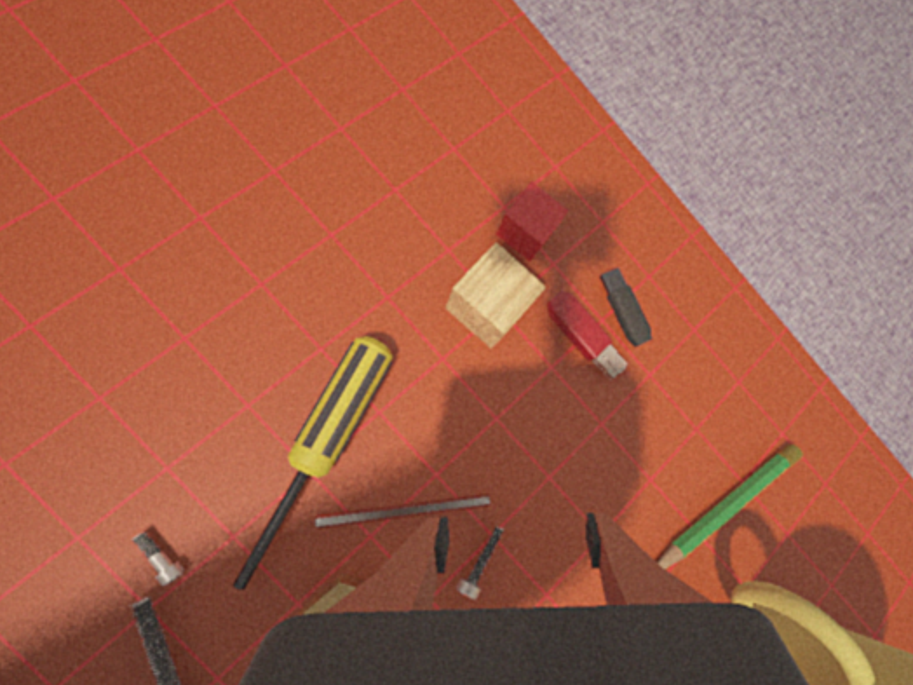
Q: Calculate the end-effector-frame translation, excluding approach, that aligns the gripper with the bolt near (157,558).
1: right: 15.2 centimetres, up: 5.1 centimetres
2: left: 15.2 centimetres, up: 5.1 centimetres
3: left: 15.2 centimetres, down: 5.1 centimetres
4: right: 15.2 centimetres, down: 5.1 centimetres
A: 3
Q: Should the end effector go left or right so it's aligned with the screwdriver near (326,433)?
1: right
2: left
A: 2
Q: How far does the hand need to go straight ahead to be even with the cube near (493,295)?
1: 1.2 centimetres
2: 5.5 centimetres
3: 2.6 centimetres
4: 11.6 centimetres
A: 4
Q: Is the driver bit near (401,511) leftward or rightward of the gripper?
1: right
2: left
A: 2
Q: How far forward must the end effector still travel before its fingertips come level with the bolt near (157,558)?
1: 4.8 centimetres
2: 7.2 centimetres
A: 1
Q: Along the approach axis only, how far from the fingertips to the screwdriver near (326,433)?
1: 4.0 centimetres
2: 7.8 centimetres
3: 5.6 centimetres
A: 2
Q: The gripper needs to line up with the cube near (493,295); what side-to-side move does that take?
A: Left: 1.0 centimetres
